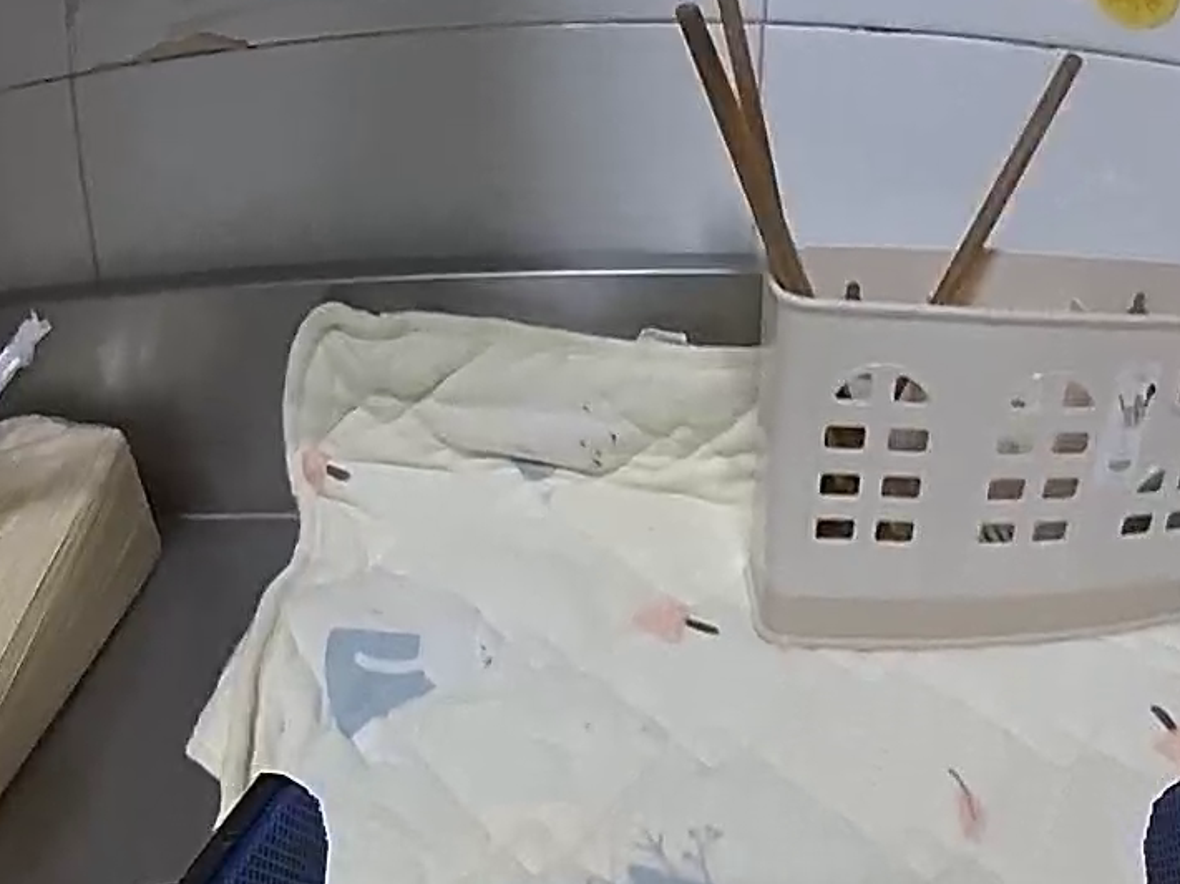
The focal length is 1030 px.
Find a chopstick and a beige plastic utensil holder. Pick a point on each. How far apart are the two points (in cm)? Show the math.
Chopstick: pixel (960, 274), depth ≈ 36.0 cm
Beige plastic utensil holder: pixel (996, 468), depth ≈ 36.0 cm
Offset across the image ≈ 7.2 cm
Depth offset = 36.0 − 36.0 = 0.0 cm
Straight-line distance = √(offset across the image² + depth offset²) = √(7.2² + 0.0²) = 7.2 cm
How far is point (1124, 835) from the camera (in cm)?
31.2
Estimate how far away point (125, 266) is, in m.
0.434
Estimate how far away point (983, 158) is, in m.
0.450
